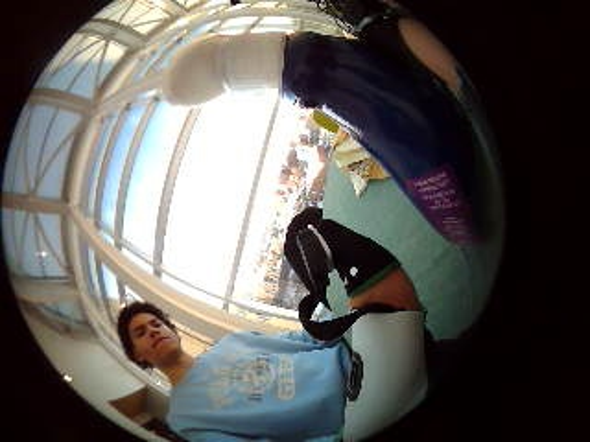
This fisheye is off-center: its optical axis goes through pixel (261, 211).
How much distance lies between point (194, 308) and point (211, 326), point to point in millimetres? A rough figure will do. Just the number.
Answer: 282
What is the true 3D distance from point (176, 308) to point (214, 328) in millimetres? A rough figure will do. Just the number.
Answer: 453
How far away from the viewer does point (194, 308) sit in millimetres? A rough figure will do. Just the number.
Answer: 1237
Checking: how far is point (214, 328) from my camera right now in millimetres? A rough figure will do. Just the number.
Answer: 1085
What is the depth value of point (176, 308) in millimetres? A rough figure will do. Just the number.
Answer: 1139
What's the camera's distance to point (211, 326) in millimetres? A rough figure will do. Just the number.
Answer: 1090
